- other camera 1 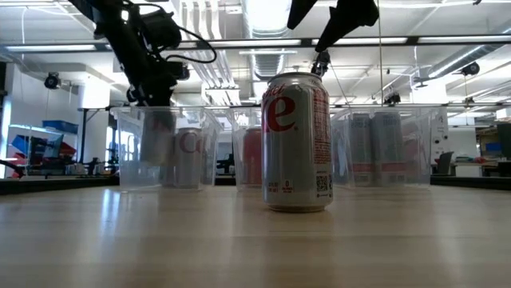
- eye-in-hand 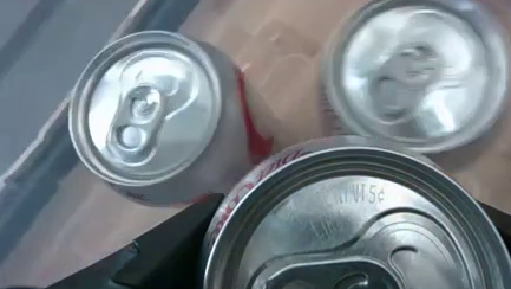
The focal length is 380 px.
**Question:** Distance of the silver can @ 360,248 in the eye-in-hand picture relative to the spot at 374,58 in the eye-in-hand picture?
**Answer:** About 149 mm.

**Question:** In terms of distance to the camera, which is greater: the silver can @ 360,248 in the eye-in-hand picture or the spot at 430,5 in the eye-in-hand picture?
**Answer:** The spot at 430,5 in the eye-in-hand picture.

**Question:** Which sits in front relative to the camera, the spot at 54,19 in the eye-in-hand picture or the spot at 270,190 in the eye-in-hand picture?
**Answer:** The spot at 270,190 in the eye-in-hand picture.

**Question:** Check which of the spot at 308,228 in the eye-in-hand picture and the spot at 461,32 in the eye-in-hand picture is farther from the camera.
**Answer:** The spot at 461,32 in the eye-in-hand picture.

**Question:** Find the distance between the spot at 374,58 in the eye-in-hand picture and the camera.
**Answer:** About 198 mm.

